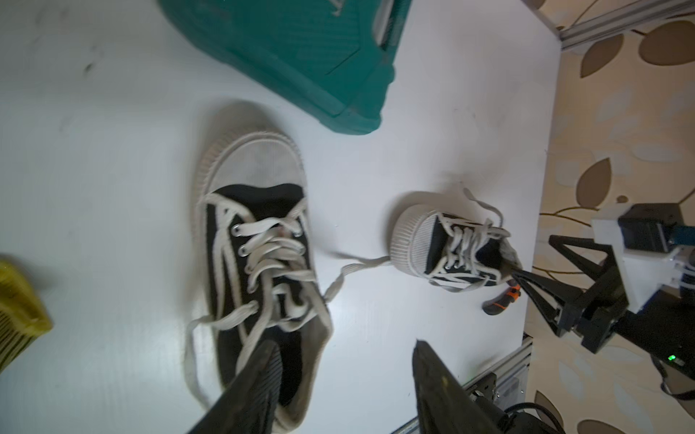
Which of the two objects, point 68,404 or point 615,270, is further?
point 615,270

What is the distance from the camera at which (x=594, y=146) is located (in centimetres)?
56.4

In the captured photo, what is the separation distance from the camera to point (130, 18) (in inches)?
6.69

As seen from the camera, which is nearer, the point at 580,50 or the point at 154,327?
the point at 154,327

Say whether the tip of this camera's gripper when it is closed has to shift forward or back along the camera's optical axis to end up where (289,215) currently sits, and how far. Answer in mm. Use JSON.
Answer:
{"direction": "forward", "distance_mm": 104}

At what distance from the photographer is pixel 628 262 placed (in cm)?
23.3

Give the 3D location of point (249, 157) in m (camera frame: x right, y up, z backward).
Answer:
(-0.075, 0.043, -0.188)

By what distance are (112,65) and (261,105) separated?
10.1 centimetres

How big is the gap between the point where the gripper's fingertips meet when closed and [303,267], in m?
0.103

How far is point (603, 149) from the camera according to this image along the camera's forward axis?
1.811ft

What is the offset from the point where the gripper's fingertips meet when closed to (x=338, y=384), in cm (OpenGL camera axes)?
(-1.1, -15.6, -22.1)

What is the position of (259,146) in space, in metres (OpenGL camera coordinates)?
(-0.068, 0.051, -0.190)

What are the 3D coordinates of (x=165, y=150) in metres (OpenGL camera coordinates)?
(-0.141, 0.048, -0.189)

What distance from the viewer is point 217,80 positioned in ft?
0.663

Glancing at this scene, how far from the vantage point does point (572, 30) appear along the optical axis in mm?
544

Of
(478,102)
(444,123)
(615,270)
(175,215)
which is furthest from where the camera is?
(478,102)

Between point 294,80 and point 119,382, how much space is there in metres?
0.263

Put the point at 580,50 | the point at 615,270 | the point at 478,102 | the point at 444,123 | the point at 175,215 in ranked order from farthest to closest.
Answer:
the point at 580,50
the point at 478,102
the point at 444,123
the point at 615,270
the point at 175,215

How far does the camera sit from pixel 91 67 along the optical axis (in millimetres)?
163

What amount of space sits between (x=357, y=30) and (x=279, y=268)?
199mm

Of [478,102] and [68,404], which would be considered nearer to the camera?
[68,404]

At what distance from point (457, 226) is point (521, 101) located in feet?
1.116

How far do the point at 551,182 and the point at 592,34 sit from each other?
0.310 metres

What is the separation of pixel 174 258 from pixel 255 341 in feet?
0.328

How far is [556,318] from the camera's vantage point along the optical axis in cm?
29.1

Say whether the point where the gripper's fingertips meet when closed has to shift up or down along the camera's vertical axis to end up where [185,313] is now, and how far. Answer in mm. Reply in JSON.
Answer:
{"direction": "down", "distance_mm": 29}

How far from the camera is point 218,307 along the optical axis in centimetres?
17.7
